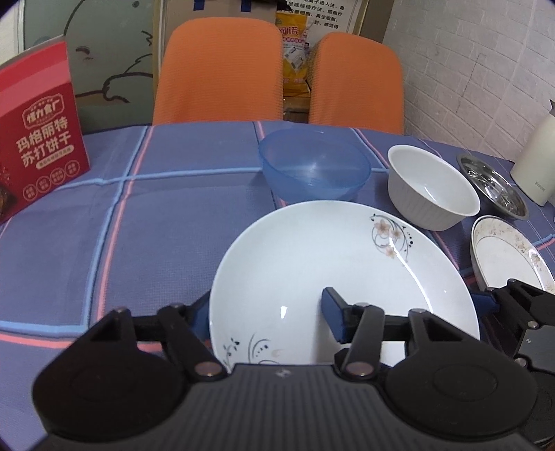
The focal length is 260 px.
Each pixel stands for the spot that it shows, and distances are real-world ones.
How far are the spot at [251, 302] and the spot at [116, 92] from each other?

roughly 134.6 centimeters

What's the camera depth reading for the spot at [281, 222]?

roughly 16.3 centimeters

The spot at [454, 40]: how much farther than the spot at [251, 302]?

roughly 45.1 centimeters

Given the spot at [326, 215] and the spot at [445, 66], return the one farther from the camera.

the spot at [445, 66]

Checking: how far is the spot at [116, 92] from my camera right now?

roughly 93.3 centimeters

